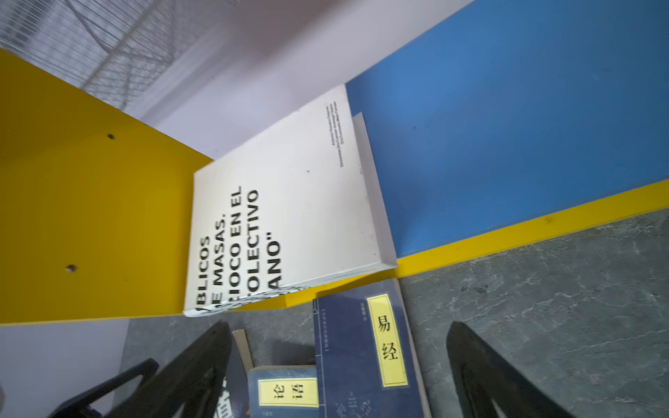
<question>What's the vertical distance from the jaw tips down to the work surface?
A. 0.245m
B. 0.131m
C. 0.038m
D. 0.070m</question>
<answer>A</answer>
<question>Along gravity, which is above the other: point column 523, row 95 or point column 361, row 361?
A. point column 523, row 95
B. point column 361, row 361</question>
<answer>A</answer>
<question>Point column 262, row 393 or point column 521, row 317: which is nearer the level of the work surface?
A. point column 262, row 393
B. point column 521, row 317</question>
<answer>B</answer>
